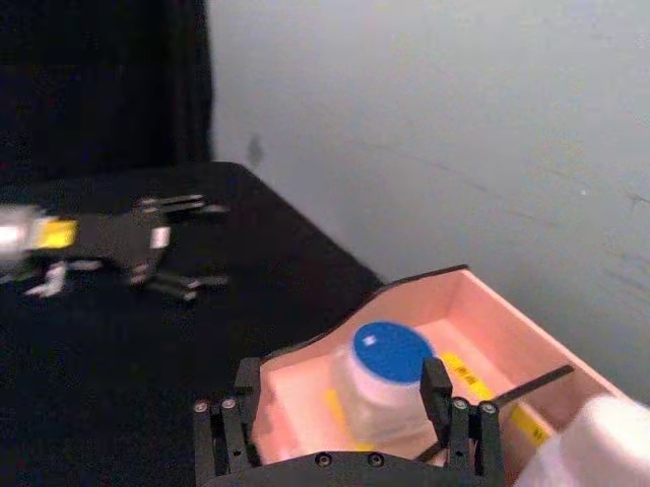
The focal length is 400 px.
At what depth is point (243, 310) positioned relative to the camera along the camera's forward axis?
46.5 centimetres

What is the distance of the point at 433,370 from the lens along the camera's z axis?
152 mm

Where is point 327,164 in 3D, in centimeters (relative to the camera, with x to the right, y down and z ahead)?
(0.7, -11.7, 59.3)

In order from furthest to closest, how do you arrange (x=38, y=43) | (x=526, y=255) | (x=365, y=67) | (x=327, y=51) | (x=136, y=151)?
(x=136, y=151), (x=38, y=43), (x=327, y=51), (x=365, y=67), (x=526, y=255)

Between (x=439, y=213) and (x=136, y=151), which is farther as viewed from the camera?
(x=136, y=151)

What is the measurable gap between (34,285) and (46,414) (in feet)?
0.626

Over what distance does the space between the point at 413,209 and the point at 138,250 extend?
29.8cm

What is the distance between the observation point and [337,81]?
0.529 meters

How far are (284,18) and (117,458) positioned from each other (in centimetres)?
59.0

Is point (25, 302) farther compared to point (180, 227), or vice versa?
point (180, 227)

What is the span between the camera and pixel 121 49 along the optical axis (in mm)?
760

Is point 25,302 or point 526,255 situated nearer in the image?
point 526,255

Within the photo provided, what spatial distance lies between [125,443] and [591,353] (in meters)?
0.392

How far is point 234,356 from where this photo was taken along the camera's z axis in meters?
0.406

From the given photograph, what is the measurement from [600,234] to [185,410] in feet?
1.220

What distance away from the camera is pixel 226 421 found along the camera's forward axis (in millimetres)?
128

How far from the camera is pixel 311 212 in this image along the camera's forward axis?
666mm

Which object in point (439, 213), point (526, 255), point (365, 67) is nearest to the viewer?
point (526, 255)

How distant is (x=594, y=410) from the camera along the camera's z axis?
157 millimetres

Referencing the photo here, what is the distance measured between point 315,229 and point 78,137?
527mm

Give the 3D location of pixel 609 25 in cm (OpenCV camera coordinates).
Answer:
(19.7, -14.9, 27.2)

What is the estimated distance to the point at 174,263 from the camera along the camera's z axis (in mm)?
529

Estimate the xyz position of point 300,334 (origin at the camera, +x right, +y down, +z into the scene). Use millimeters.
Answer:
(-25, 101, 444)
